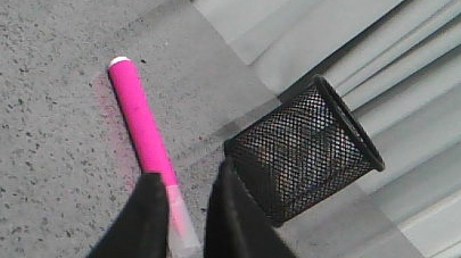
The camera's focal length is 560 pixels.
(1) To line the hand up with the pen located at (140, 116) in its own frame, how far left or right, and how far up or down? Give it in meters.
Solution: 0.027 m left, 0.076 m down
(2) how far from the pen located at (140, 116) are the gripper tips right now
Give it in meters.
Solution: 0.210 m
